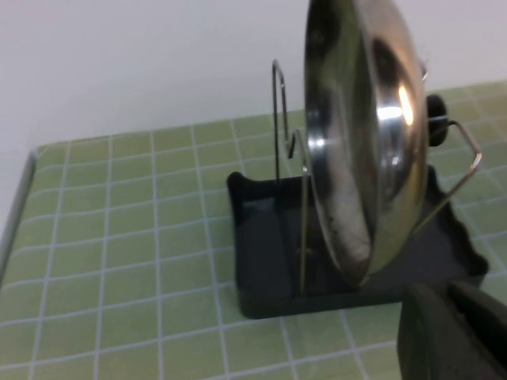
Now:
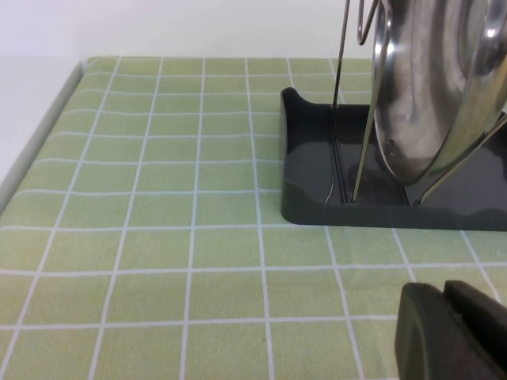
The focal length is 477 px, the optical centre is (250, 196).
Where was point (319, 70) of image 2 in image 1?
[262, 130]
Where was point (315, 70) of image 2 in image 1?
[258, 130]
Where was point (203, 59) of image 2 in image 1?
[151, 133]
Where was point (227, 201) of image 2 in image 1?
[189, 303]
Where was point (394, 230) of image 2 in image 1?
[341, 312]
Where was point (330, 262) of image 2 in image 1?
[287, 358]
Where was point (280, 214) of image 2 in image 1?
[238, 310]
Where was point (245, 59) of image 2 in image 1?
[192, 127]
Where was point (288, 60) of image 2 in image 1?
[232, 123]
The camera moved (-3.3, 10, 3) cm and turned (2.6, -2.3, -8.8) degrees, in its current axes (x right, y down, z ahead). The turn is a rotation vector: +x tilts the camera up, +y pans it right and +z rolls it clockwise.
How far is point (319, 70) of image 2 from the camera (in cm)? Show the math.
Same point in image 1: (262, 130)
Lens distortion: small
Corrected for the turn = (262, 130) rotated by (-2.6, 2.3, 8.8) degrees = (289, 156)
Parallax in y = 156 − 70 = 86 px
Pixels from centre = 156 − 196 = -40 px
Depth = (focal length × move down − pixels from centre × move ahead) ÷ parallax = (477 × 10 − (-40) × 3) ÷ 86 = (4770 − (-120)) ÷ 86 = 4890 ÷ 86 = 56.9 cm
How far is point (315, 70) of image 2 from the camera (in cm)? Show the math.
Same point in image 1: (258, 130)
Lens distortion: small
Corrected for the turn = (258, 130) rotated by (-2.6, 2.3, 8.8) degrees = (285, 155)
Parallax in y = 155 − 70 = 85 px
Pixels from centre = 155 − 196 = -41 px
Depth = (focal length × move down − pixels from centre × move ahead) ÷ parallax = (477 × 10 − (-41) × 3) ÷ 85 = (4770 − (-123)) ÷ 85 = 4893 ÷ 85 = 57.6 cm
